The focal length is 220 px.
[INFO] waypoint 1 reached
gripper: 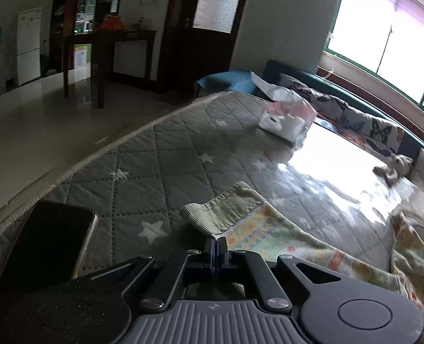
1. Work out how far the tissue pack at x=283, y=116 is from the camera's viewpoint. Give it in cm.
37.2 cm
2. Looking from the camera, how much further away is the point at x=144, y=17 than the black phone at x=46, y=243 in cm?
179.0 cm
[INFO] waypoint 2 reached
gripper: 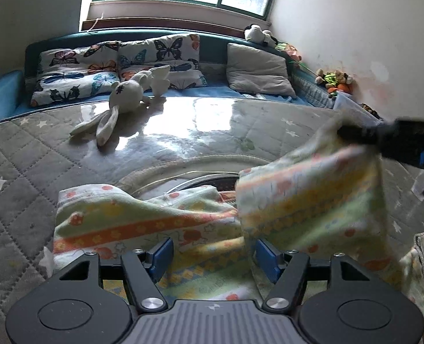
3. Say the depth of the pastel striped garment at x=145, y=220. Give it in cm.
16.4 cm
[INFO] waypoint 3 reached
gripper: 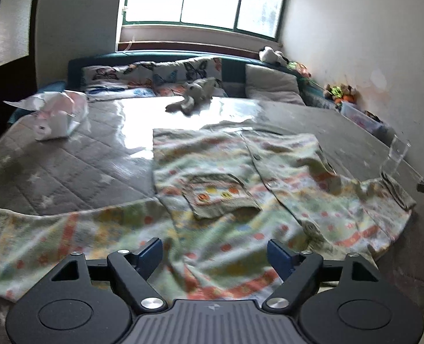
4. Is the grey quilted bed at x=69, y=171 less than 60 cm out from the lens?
Yes
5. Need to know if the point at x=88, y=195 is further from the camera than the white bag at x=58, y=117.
No
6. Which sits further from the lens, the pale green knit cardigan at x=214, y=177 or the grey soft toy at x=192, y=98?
The grey soft toy
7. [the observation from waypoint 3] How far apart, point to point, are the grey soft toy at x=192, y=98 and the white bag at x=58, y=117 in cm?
33.0 cm
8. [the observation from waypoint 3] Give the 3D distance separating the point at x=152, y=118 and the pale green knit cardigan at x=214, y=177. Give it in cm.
23.6 cm
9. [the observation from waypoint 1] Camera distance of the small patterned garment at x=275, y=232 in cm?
18.5 cm
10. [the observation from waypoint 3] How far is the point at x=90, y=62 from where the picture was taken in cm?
136.5 cm
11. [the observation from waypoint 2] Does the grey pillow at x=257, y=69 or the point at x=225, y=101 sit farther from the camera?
The grey pillow at x=257, y=69
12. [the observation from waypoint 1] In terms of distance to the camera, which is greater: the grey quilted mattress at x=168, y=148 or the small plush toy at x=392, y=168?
The small plush toy
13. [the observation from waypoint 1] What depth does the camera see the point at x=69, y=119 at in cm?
168.4 cm
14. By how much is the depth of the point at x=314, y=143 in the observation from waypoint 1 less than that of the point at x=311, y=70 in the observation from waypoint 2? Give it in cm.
142.0 cm
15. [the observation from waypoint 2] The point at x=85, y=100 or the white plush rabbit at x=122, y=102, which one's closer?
The white plush rabbit at x=122, y=102
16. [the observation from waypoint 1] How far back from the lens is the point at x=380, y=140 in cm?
131.0 cm
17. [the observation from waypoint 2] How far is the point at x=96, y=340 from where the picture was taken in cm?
3.9 cm
